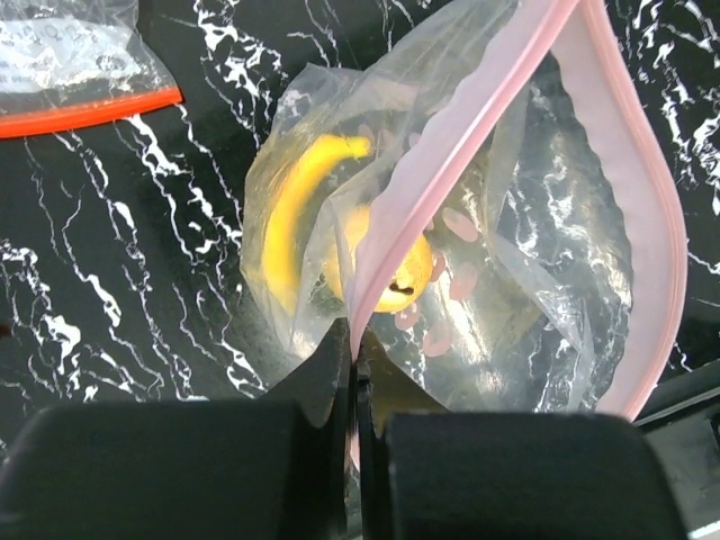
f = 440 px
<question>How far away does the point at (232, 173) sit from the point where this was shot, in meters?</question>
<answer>0.389 m.</answer>
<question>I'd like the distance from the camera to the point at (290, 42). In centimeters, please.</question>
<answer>37.2 cm.</answer>
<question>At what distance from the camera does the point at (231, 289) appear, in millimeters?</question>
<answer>405 mm.</answer>
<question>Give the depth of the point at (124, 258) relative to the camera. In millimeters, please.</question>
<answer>400 mm.</answer>
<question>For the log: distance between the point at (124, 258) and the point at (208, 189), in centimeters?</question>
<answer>10.2 cm.</answer>
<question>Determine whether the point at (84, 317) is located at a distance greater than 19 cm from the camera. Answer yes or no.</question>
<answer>Yes.</answer>
